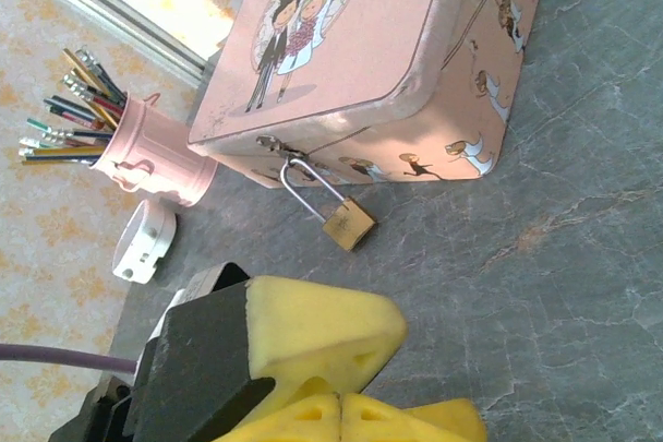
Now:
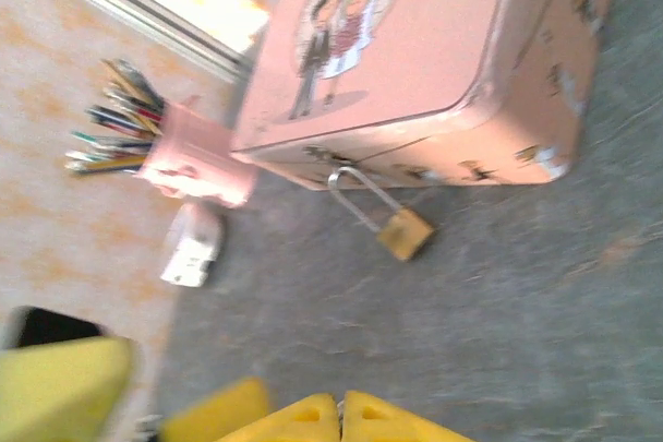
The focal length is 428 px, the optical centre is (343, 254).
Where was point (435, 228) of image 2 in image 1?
[378, 221]
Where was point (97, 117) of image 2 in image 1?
[53, 107]
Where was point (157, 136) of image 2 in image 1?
[115, 129]
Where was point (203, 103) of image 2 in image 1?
[166, 104]
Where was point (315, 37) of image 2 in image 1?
[273, 38]
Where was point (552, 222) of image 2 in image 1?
[479, 213]
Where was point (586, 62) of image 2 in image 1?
[511, 73]
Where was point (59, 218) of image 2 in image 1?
[5, 209]
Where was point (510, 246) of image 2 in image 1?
[443, 235]
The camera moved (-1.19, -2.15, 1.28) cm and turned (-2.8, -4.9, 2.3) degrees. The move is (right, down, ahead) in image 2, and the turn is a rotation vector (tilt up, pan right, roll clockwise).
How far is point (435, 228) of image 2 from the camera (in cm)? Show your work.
In image 1: (378, 221)
Lens distortion: small
Corrected for the turn = (378, 221) rotated by (2.8, 4.9, -2.3) degrees = (414, 197)
Disparity in y = 197 - 228 = -31 px
Pixels from centre = 197 - 254 = -57 px
Depth = (focal length * move down - pixels from centre * move ahead) / disparity = (428 * (-2.15) - (-57) * 1.28) / (-31) = (-920.2 - (-72.96)) / (-31) = -847.24 / (-31) = 27.3 cm
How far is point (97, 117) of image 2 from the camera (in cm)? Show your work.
In image 1: (53, 107)
Lens distortion: small
Corrected for the turn = (53, 107) rotated by (2.8, 4.9, -2.3) degrees = (94, 102)
Disparity in y = 102 - 117 = -15 px
Pixels from centre = 102 - 254 = -152 px
Depth = (focal length * move down - pixels from centre * move ahead) / disparity = (428 * (-2.15) - (-152) * 1.28) / (-15) = (-920.2 - (-194.56)) / (-15) = -725.64 / (-15) = 48.4 cm
